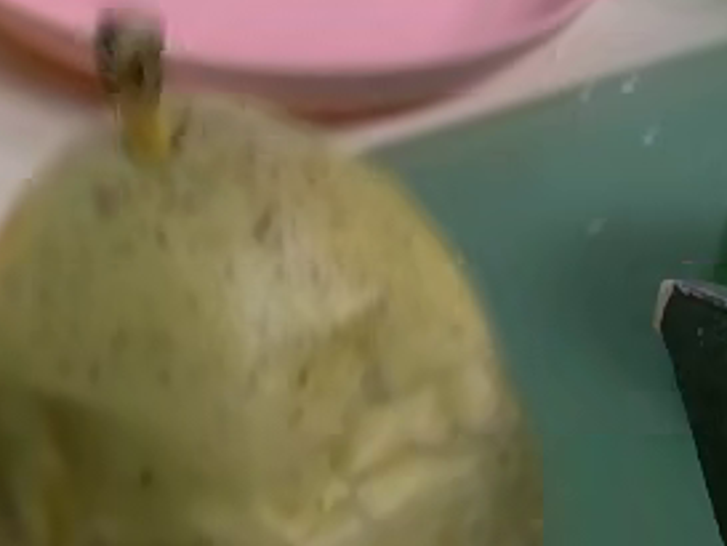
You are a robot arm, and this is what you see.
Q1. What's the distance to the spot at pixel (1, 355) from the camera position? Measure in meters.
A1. 0.084 meters

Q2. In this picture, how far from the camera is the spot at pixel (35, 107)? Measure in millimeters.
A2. 233 millimeters

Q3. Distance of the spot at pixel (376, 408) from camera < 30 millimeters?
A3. No

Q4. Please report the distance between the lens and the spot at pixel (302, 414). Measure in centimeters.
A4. 8.1 centimeters

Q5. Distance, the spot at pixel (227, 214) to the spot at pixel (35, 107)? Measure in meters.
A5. 0.167 meters

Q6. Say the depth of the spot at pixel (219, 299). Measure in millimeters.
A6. 80 millimeters

